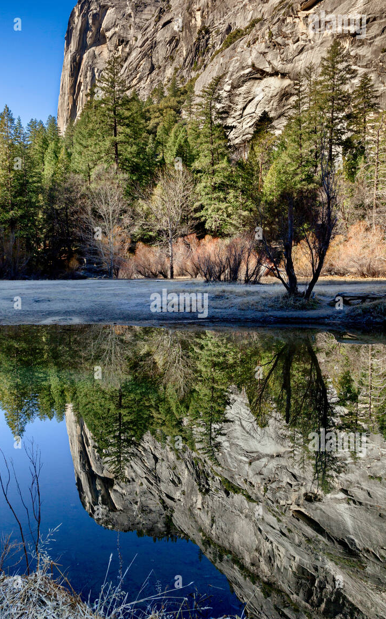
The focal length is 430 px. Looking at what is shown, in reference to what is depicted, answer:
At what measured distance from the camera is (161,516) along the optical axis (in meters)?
3.36

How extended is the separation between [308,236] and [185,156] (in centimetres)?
3201

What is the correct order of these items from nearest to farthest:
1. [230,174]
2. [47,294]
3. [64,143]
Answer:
1. [47,294]
2. [230,174]
3. [64,143]

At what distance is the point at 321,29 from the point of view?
44275 mm

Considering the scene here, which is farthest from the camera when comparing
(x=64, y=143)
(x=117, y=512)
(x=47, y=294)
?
(x=64, y=143)

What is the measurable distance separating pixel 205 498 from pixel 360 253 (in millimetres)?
23823

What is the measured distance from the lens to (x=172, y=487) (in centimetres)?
373

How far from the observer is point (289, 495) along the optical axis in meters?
3.71

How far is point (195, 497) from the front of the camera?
3.62 metres

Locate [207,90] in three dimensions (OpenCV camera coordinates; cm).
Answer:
(147, -2309, 4629)

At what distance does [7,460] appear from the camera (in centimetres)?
426

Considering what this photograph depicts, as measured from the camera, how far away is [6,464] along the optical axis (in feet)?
13.7

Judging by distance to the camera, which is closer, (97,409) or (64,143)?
(97,409)

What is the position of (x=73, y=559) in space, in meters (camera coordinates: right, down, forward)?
(-0.81, 1.69, 2.78)

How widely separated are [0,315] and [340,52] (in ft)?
140

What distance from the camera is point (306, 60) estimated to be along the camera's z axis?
45285mm

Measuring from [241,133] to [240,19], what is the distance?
30109mm

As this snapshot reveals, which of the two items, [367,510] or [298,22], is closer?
[367,510]

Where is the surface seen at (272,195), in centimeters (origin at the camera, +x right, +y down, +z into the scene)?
(399, -569, 2191)

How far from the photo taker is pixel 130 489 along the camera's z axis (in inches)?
146

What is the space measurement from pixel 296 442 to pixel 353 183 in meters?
37.0

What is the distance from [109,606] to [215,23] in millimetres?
91172

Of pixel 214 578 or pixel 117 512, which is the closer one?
pixel 214 578
